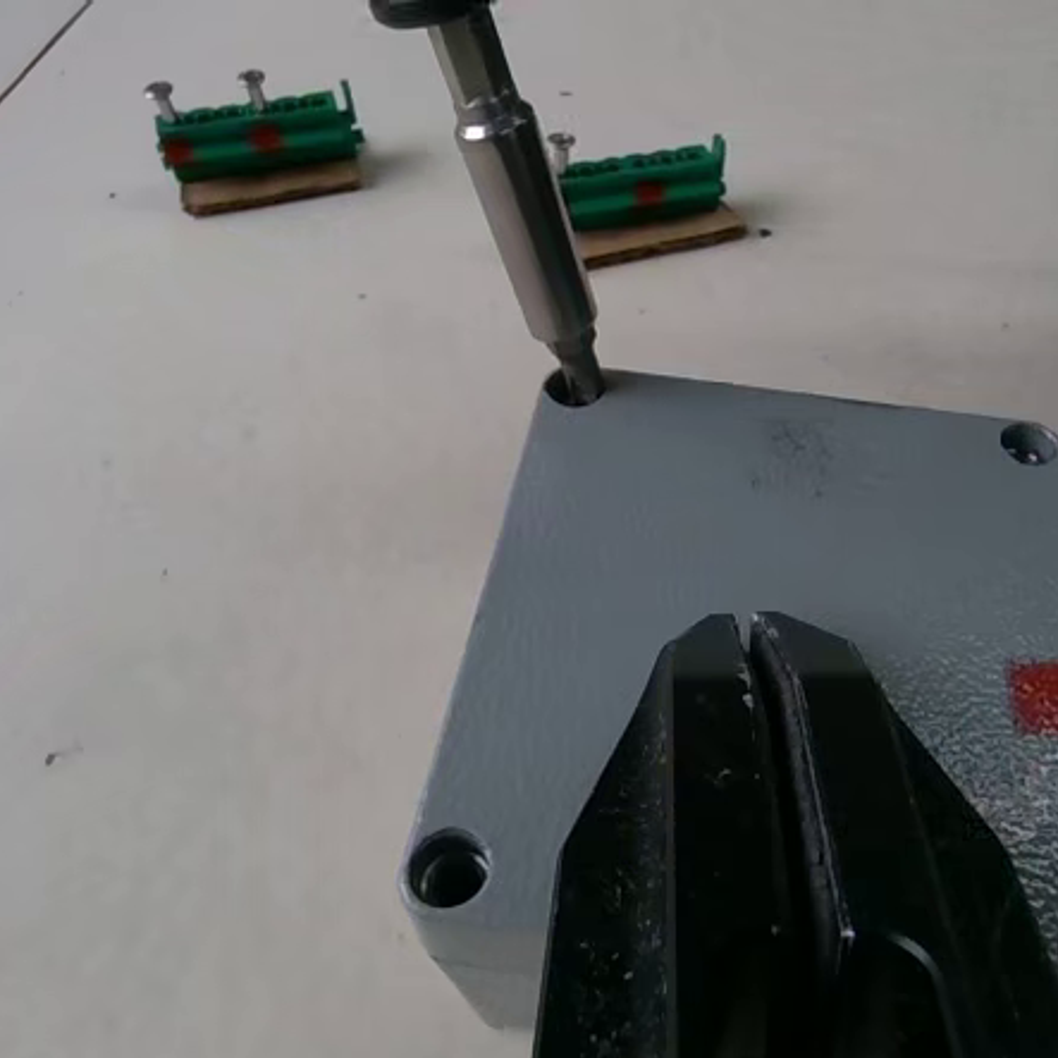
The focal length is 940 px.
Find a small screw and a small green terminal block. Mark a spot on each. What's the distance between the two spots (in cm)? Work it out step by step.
Small screw: at (161, 89), depth ~ 21.5 cm
Small green terminal block: at (660, 185), depth ~ 22.2 cm
Difference in the image plane ~ 11.8 cm
Depth difference = 22.2 - 21.5 = 0.7 cm
Total distance = sqrt(difference in the image plane**2 + depth difference**2) = sqrt(11.8**2 + 0.7**2) = 11.8 cm
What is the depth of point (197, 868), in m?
0.14
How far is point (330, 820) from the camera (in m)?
0.15
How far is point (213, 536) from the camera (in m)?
0.18
